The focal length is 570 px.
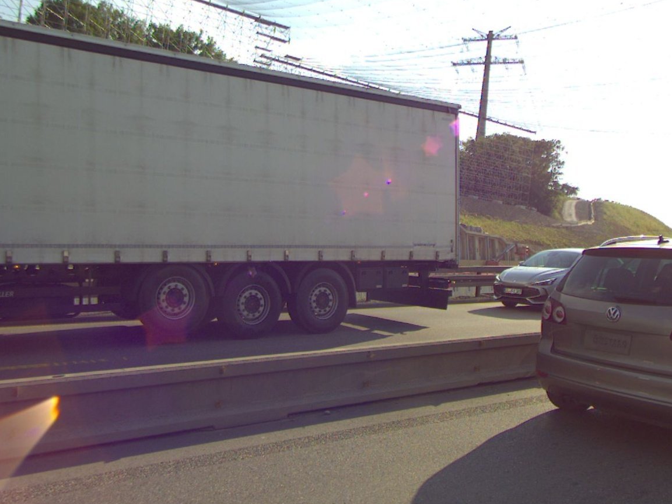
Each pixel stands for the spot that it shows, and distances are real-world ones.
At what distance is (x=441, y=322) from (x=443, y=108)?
3.90 meters

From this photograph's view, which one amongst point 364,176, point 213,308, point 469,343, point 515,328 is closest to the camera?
point 515,328

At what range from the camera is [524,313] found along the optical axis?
4.30 m

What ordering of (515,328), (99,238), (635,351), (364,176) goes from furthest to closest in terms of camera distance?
(364,176) > (99,238) > (515,328) > (635,351)

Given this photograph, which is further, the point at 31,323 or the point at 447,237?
the point at 447,237

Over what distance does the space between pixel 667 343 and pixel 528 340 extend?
0.89 meters

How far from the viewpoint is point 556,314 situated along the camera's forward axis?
13.3ft

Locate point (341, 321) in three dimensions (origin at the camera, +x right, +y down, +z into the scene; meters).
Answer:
(0.08, 1.18, 10.20)

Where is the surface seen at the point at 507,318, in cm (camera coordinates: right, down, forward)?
(125, 47, 434)

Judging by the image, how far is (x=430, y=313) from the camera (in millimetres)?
12012

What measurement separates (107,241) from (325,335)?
350cm

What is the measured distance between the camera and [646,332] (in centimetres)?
380

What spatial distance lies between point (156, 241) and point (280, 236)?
6.66 feet

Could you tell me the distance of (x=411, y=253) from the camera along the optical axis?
10.7 m

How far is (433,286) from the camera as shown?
11467 millimetres

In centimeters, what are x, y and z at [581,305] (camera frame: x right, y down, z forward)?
(164, 34, 400)

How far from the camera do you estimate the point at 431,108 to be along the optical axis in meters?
10.9

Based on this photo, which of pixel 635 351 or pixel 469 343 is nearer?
pixel 635 351

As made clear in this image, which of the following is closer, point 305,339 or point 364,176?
point 305,339

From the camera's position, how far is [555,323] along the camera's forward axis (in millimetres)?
4100

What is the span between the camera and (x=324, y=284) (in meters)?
9.74

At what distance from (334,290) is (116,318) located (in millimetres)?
3856

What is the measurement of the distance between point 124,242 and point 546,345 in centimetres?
562
